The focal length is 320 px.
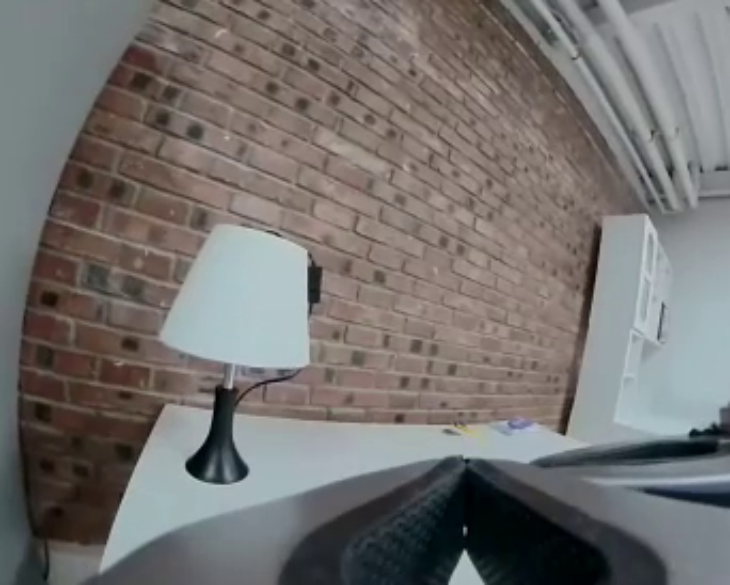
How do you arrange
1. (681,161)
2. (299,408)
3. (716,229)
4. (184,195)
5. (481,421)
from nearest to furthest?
1. (184,195)
2. (299,408)
3. (481,421)
4. (681,161)
5. (716,229)

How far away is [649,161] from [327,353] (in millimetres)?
2531

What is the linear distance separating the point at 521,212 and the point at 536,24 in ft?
3.44

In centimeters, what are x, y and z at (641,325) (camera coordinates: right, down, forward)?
(151.3, 18.8, 136.4)

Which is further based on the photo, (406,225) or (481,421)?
(481,421)

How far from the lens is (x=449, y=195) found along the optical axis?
1.06m

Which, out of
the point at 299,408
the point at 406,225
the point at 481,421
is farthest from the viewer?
the point at 481,421

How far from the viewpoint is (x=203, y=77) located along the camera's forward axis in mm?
699

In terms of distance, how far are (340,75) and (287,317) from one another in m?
0.76

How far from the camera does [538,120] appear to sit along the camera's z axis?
4.304 feet

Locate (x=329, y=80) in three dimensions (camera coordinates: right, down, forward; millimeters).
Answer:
(-125, -589, 843)

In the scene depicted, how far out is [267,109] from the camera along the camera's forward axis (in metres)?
0.78

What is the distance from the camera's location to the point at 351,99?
87.6 cm

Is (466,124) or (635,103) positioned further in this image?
(635,103)

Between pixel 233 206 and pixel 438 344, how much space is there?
741 millimetres

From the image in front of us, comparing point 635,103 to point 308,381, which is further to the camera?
point 635,103

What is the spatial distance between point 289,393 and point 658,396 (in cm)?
289.7

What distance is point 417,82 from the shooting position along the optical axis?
974 millimetres

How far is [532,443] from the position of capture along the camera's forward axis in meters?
0.90

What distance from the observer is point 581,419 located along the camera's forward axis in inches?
56.32

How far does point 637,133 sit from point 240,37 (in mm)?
2216

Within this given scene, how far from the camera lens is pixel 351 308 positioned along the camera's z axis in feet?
3.02

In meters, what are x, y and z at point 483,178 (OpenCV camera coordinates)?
(0.435, -0.446, 1.143)
